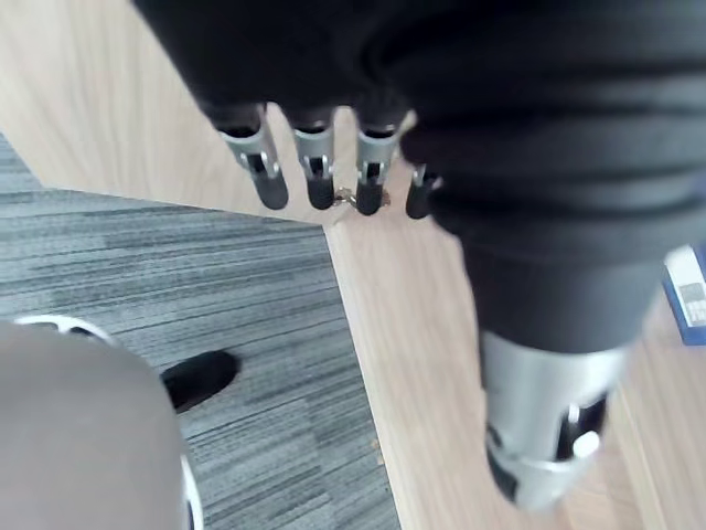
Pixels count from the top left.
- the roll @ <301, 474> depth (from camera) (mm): not in this picture
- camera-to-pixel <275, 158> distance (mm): 127
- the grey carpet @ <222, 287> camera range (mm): 579
